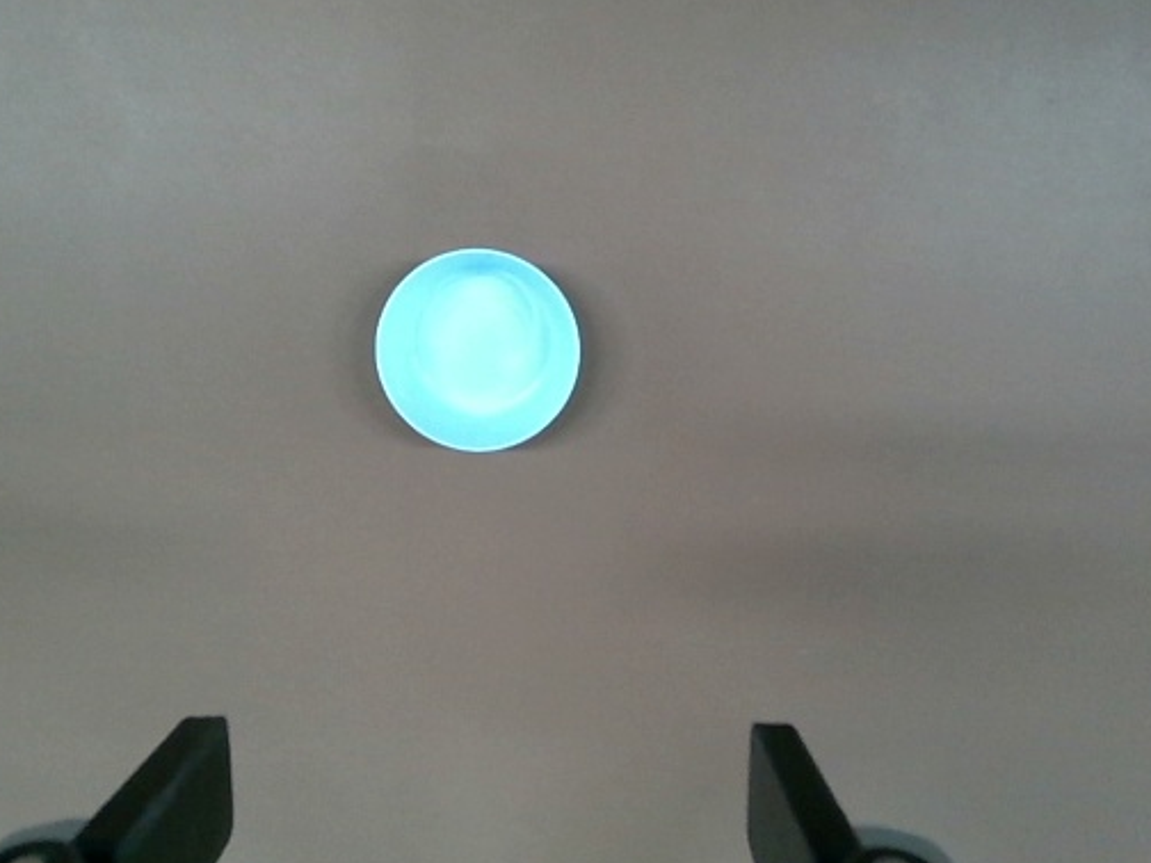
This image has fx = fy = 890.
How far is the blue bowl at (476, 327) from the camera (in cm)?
52.2
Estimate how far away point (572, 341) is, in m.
0.520
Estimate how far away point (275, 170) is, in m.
0.533
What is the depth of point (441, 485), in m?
0.576
